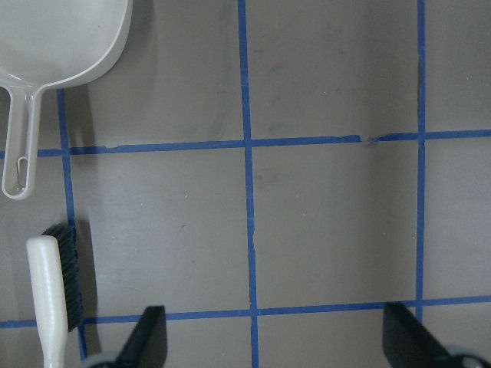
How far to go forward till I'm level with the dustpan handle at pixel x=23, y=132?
24.4 cm
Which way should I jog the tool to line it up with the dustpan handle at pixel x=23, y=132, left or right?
left
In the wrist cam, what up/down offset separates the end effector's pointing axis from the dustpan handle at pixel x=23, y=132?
up by 9.2 cm
